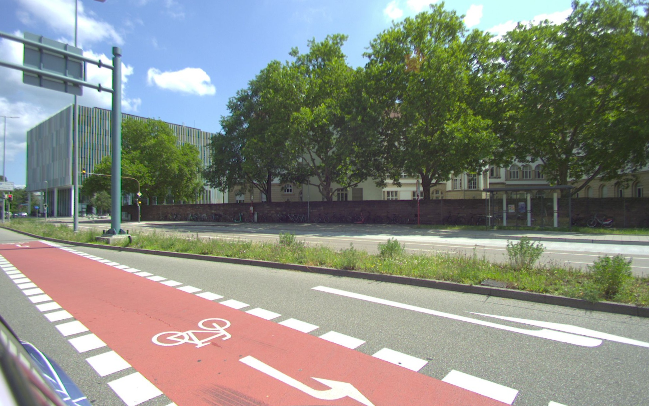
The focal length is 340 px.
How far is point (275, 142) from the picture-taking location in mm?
30306

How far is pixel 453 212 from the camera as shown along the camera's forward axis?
96.4 feet

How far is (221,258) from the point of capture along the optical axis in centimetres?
875

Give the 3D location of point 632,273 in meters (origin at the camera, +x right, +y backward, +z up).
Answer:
(4.34, -4.68, -0.96)

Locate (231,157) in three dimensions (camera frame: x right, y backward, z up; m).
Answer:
(-9.03, -34.68, 4.39)

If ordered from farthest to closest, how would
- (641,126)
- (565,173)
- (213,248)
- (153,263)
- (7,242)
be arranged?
(565,173), (641,126), (7,242), (213,248), (153,263)

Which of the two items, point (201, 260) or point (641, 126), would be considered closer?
point (201, 260)

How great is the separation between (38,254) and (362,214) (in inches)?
1002

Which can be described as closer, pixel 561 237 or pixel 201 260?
pixel 201 260

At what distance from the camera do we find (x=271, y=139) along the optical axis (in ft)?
99.6

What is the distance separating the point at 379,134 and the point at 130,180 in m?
35.0

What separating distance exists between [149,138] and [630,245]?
5618cm

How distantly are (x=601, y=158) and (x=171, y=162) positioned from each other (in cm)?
5089

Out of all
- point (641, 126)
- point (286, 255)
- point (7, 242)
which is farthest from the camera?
point (641, 126)

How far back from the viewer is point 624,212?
25.5 m

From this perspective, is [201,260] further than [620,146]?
No

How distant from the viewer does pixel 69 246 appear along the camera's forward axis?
526 inches

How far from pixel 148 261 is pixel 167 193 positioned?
48.5 metres

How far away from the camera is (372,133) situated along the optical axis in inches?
996

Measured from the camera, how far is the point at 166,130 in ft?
178

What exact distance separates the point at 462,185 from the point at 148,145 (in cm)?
4903

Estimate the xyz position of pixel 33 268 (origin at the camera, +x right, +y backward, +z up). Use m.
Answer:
(-7.21, -8.51, -1.62)

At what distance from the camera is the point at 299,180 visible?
36.2 meters
